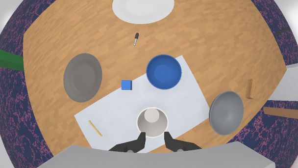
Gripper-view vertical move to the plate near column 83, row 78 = up
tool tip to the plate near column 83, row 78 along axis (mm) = 261
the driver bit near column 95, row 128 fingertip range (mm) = 348
